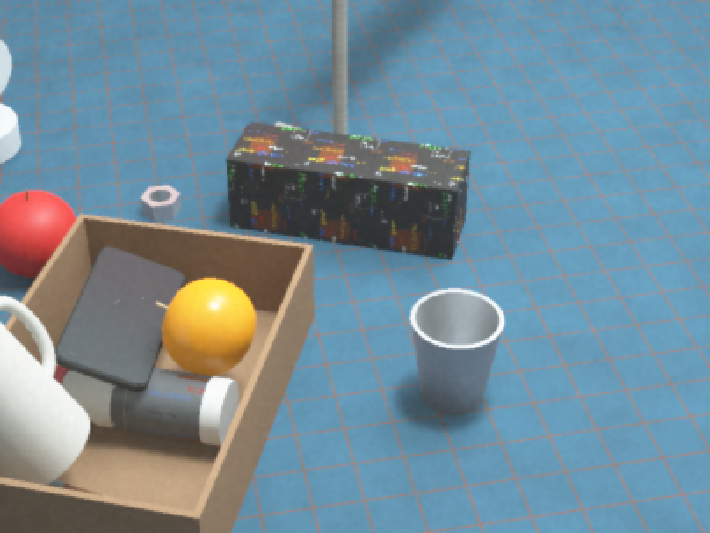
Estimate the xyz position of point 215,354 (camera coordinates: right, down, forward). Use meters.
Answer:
(-0.102, 0.064, 0.928)

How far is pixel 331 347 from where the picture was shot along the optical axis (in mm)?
1048

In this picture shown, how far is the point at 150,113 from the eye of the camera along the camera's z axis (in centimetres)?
134.8

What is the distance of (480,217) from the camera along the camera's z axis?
3.930 ft

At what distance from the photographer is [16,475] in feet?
2.795

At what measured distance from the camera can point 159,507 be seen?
0.807 m

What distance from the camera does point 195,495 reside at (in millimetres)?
912

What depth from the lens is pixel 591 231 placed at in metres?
1.180

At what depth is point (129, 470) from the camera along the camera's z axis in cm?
93.1

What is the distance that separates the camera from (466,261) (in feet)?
3.750
